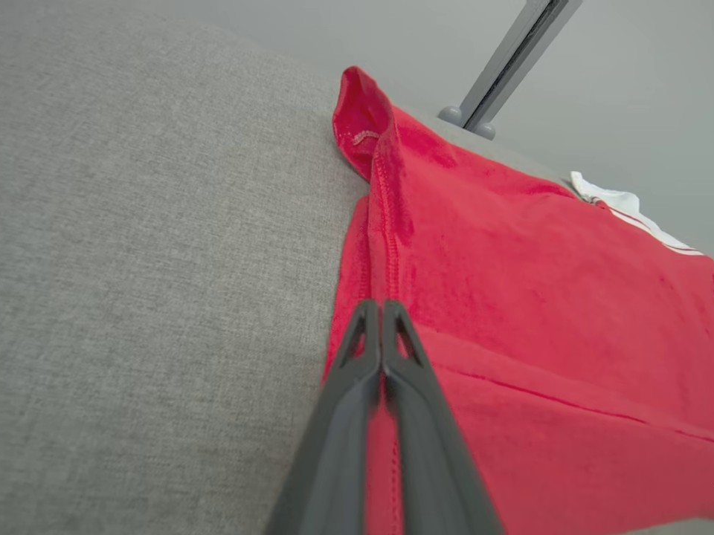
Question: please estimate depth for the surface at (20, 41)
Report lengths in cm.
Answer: Its depth is about 21.4 cm.

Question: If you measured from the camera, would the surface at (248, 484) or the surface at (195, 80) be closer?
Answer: The nearer one is the surface at (248, 484).

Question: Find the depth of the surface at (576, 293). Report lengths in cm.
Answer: Somewhere near 23.4 cm.

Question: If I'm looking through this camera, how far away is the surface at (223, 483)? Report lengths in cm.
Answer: Approximately 12.2 cm.

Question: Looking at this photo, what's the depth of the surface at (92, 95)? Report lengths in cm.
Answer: 20.3 cm or so.

